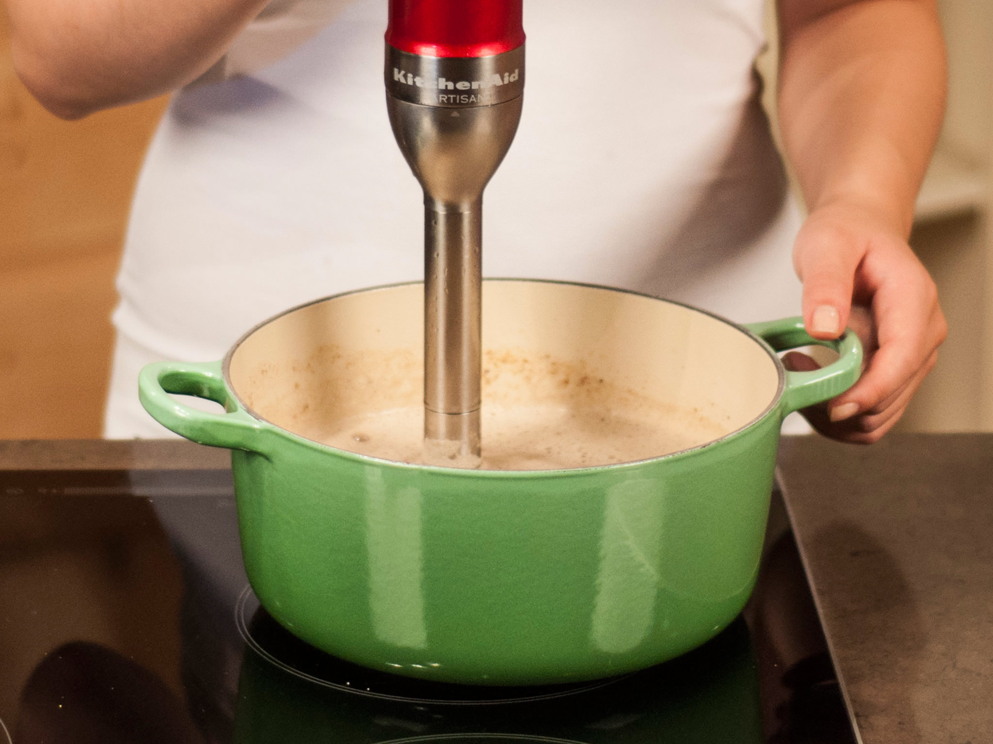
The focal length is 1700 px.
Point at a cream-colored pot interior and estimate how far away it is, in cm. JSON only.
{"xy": [525, 375], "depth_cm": 87.1}
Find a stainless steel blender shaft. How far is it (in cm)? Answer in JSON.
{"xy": [452, 221], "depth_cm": 68.8}
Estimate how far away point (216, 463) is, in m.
0.86
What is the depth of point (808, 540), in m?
0.81
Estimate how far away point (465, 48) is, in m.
0.63
